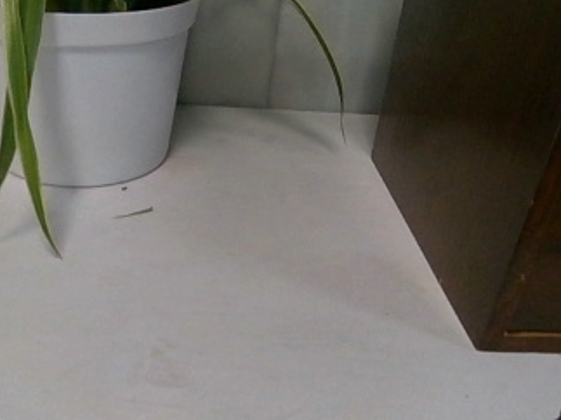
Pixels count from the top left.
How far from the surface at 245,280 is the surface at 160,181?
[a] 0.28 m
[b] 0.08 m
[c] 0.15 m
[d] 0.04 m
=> [c]
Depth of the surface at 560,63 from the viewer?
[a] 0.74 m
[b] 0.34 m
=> [b]
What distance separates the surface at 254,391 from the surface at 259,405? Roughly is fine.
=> 0.01 m
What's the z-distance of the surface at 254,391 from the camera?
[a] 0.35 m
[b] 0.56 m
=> [a]
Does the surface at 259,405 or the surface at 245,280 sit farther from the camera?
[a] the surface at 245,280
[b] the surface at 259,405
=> [a]
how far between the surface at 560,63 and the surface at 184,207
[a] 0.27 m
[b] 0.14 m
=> [a]
